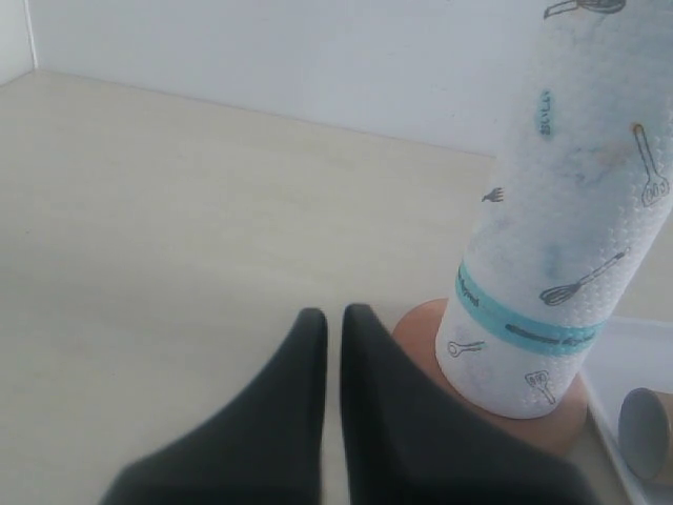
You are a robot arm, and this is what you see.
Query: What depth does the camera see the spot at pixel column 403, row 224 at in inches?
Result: roughly 20 inches
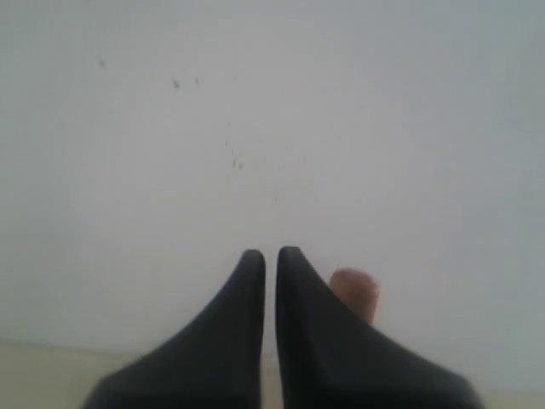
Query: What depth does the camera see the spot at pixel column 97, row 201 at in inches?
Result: roughly 23 inches
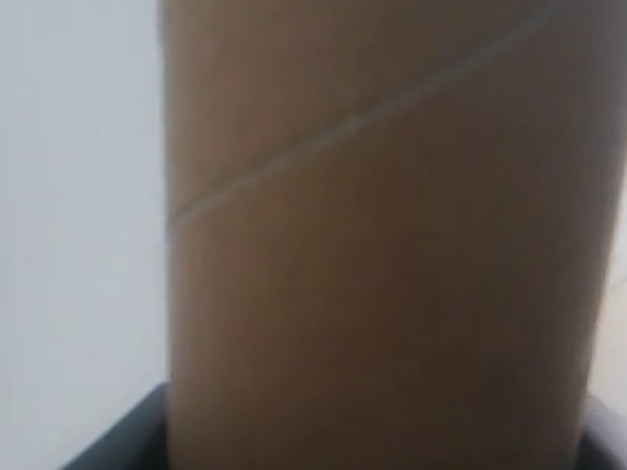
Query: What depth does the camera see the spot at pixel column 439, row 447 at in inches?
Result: roughly 3 inches
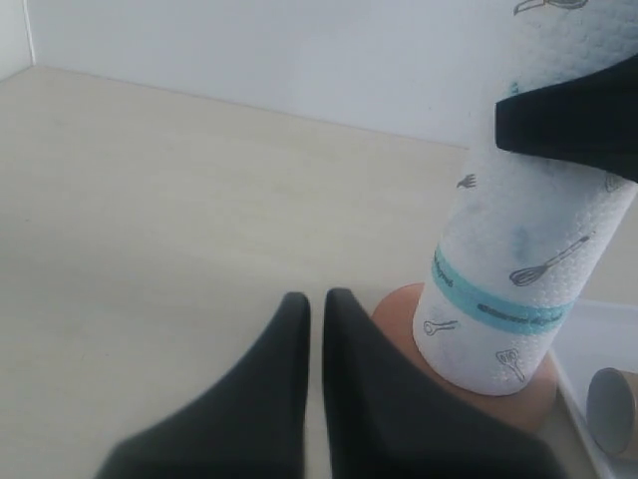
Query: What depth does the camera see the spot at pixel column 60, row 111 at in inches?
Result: roughly 24 inches
